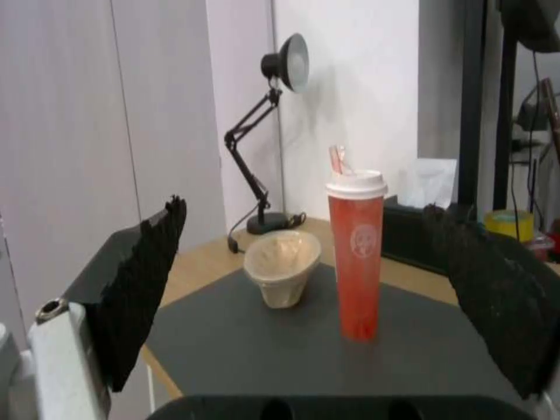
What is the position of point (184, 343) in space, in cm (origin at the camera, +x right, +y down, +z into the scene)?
(-15.8, 16.5, 46.6)

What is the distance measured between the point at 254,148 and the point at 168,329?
79.0cm

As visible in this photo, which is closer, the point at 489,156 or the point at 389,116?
the point at 389,116

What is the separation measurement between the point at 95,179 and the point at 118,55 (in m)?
0.365

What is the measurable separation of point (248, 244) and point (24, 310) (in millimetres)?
784

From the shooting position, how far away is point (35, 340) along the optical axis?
0.060 meters

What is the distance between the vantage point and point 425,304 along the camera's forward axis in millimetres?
499

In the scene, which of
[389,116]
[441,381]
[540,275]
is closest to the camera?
[540,275]

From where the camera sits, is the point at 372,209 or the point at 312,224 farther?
the point at 312,224

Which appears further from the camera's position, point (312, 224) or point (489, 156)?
point (489, 156)

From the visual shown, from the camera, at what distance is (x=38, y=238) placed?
0.956 m

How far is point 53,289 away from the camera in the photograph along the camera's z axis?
3.253ft

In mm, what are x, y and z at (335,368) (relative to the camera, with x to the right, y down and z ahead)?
(76, 165, 389)

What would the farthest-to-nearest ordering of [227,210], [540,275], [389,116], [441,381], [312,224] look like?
[227,210], [312,224], [389,116], [441,381], [540,275]

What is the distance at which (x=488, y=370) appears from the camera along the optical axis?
358 millimetres

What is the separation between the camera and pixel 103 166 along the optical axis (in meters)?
1.068

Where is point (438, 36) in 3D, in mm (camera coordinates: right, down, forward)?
(441, -363, 783)

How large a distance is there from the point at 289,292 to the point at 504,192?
1.147 metres

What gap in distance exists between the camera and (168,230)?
104 millimetres

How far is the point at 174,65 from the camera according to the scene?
1.222 meters

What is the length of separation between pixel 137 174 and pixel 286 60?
2.375ft

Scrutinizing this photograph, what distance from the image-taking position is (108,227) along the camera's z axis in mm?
1093

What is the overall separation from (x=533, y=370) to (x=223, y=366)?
39.7 cm
